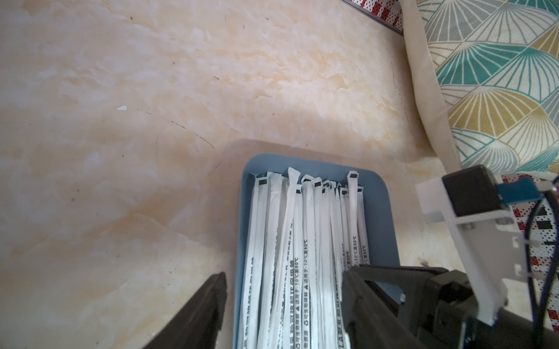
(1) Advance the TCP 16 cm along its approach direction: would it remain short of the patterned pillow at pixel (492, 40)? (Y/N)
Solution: Y.
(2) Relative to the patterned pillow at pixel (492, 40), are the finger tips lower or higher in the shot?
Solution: Lower.
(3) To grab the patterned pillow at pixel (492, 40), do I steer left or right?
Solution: Right.
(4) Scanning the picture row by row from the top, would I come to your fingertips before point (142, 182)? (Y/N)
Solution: N.
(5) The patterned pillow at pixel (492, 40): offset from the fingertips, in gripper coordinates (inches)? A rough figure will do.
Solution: 12 in right, 5 in up, 11 in forward.
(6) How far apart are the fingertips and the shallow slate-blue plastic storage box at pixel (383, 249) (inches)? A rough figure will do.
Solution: 8 in.
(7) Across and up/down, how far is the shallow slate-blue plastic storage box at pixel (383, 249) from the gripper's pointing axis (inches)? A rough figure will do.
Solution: 5 in right, 4 in down.
